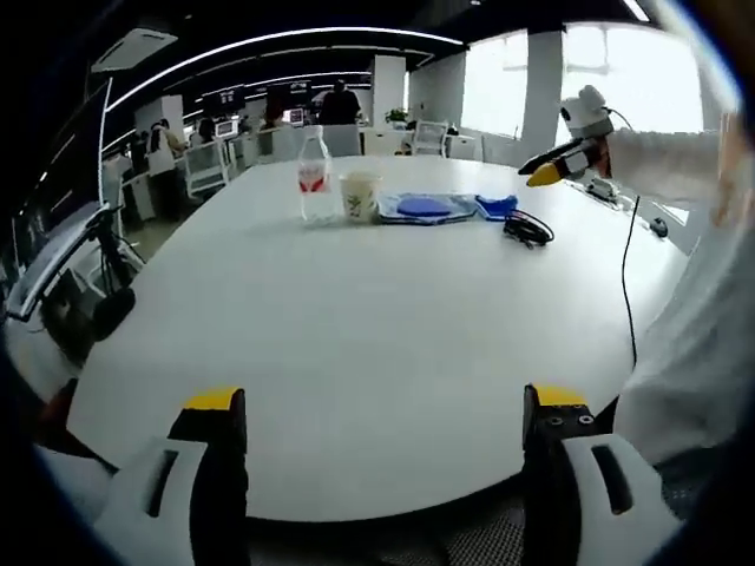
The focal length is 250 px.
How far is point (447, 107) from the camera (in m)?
3.95
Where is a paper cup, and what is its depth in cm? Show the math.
Location: (358, 185)
Endpoints: (342, 195), (376, 199)
Apparent size = sqrt((376 - 342)^2 + (199 - 195)^2) = 34 px
Physical size ≈ 5.9 cm
Distance from the camera = focal length * physical size / apparent size = 250 * 5.9 / 34 = 43.4 cm
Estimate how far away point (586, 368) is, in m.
0.20
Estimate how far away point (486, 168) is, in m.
1.00
